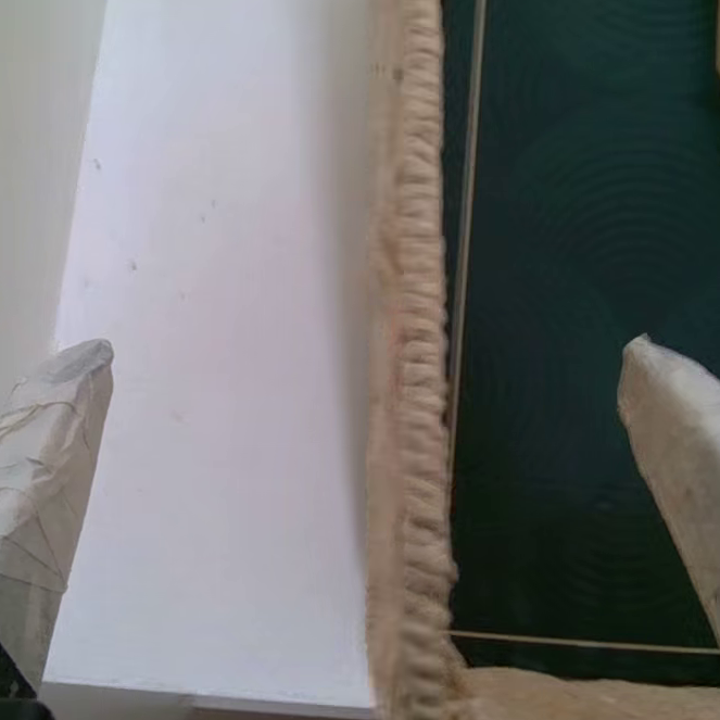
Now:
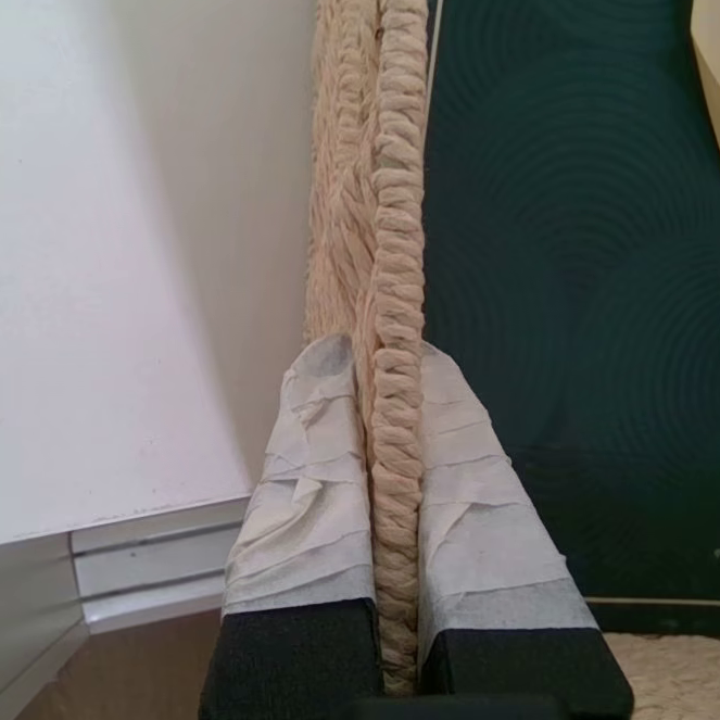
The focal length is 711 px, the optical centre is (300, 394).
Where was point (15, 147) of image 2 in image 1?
[313, 321]
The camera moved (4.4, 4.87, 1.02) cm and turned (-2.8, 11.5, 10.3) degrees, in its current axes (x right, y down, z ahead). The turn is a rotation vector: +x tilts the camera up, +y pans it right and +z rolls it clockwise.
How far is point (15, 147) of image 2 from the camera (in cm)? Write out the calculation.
Match in image 1: (313, 321)
Lens distortion: small
Corrected for the turn = (313, 321) rotated by (2.8, -11.5, -10.3) degrees = (152, 296)
Parallax in y = 296 - 147 = 149 px
Pixels from centre = 296 - 394 = -98 px
Depth = (focal length * move down - pixels from centre * move ahead) / parallax = (711 * 4.87 - (-98) * 1.02) / 149 = (3462.57 - (-99.96)) / 149 = 3562.53 / 149 = 23.9 cm
